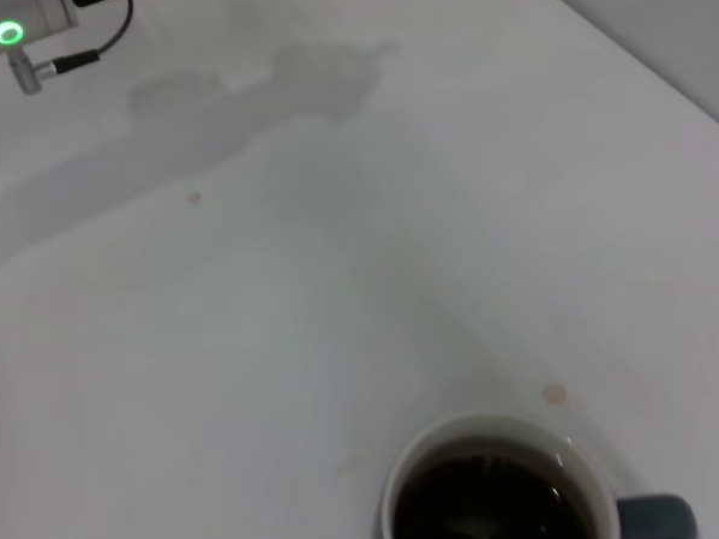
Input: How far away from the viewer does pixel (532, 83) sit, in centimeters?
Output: 49.3 cm
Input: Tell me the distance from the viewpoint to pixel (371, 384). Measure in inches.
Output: 14.5 in
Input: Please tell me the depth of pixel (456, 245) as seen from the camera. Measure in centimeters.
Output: 41.8 cm
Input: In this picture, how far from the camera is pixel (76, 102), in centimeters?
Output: 50.7 cm
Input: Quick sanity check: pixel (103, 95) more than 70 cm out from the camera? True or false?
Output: False
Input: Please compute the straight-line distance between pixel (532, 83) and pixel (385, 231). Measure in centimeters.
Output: 15.9 cm
